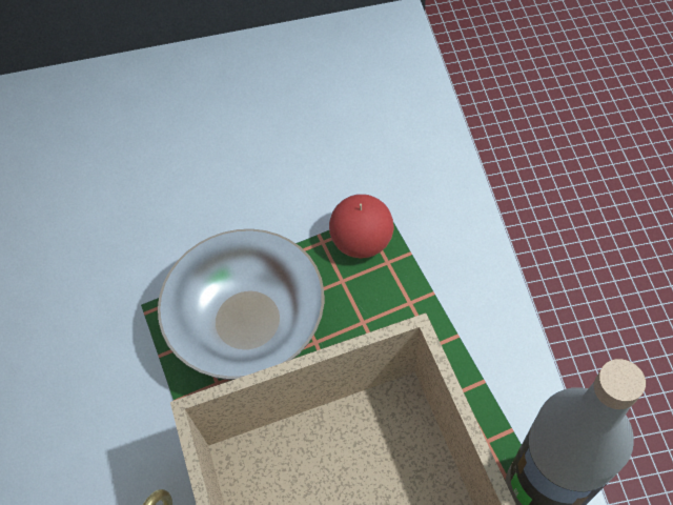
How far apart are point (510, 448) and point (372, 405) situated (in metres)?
0.149

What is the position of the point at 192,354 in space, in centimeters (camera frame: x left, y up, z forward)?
(15.9, -11.2, 85.8)

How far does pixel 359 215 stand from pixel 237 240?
0.481 feet

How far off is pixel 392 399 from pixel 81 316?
1.249 ft

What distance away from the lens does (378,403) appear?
842 mm

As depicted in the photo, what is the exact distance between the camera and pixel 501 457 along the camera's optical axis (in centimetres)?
81.0

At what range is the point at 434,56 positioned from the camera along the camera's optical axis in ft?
3.614

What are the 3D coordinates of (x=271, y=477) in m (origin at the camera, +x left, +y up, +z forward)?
(0.067, -0.233, 0.807)

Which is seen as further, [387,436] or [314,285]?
[314,285]

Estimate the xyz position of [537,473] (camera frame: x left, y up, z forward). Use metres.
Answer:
(-0.170, -0.187, 0.662)

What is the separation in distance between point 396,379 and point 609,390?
35.0 centimetres

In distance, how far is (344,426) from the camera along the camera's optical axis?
0.831 m

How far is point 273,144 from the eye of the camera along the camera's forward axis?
1.036 m

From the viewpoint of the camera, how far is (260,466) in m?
0.813

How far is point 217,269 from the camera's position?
0.917 m

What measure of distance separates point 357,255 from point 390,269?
50mm

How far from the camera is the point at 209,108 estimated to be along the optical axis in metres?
1.073

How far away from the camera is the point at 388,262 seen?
36.76 inches

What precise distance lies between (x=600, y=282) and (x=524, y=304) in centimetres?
82.8
